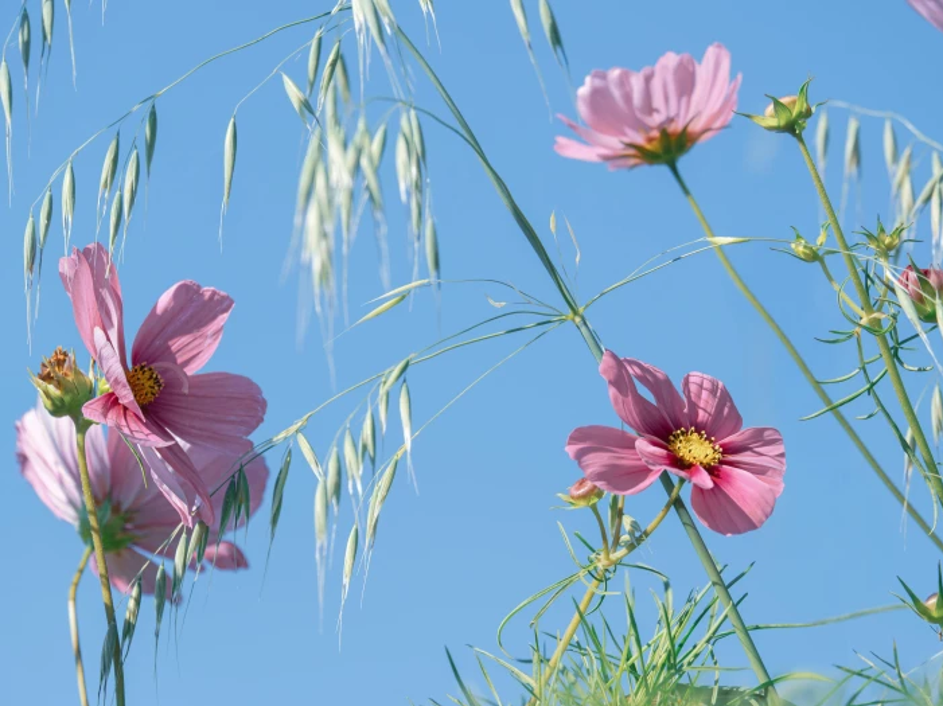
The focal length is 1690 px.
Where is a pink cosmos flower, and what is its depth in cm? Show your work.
Pixel: (163, 374)
Edge pixels: (93, 245), (211, 519)
Span in the image = sqrt((211 - 93)^2 + (519 - 245)^2) = 298 px
True span: about 7.9 cm
Distance from the camera = focal length * true span / span in the image = 1690 * 7.9 / 298 = 44.8 cm
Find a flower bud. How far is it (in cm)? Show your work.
Pixel: (63, 385)
Edge pixels: (53, 353), (76, 420)
Span in the image = sqrt((76 - 53)^2 + (420 - 353)^2) = 71 px
True span: about 1.8 cm
Distance from the camera = focal length * true span / span in the image = 1690 * 1.8 / 71 = 42.8 cm
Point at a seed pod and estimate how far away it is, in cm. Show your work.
Pixel: (229, 160)
Edge pixels: (225, 210), (233, 116)
Span in the image = sqrt((233 - 225)^2 + (210 - 116)^2) = 94 px
True span: about 2.3 cm
Distance from the camera = focal length * true span / span in the image = 1690 * 2.3 / 94 = 41.4 cm
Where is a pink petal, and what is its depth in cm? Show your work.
Pixel: (94, 296)
Edge pixels: (82, 249), (121, 359)
Span in the image = sqrt((121 - 82)^2 + (359 - 249)^2) = 117 px
True span: about 2.9 cm
Distance from the camera = focal length * true span / span in the image = 1690 * 2.9 / 117 = 41.9 cm
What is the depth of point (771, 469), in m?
0.411
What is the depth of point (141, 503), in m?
0.484
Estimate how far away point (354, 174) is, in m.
0.367
